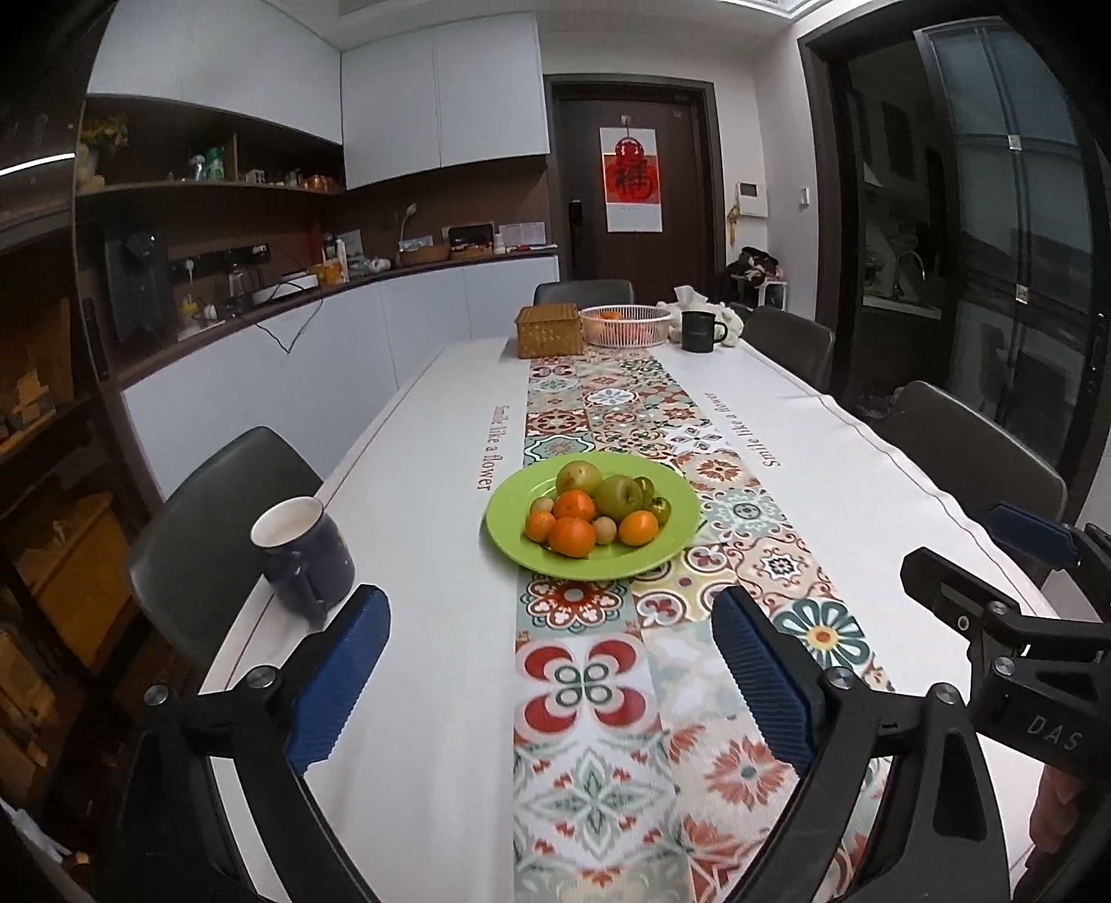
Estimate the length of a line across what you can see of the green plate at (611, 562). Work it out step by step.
Real size ≈ 21.8 cm
Edge pixels: (485, 516), (700, 516)
Size in pixels = 700 - 485 = 215 px
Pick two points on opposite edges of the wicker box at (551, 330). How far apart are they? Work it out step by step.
Real size ≈ 15.6 cm
Edge pixels: (517, 333), (581, 328)
Size in pixels = √((581 - 517)² + (333 - 328)²) = 64 px
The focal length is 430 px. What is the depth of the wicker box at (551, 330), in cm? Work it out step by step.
Depth = focal length · real size / size in pixels = 430 · 15.6 / 64 = 104.8 cm
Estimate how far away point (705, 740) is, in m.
0.23
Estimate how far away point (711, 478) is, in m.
0.50
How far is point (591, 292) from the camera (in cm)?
144.2
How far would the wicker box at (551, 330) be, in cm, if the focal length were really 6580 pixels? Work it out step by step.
Depth = focal length · real size / size in pixels = 6580 · 15.6 / 64 = 1603.9 cm
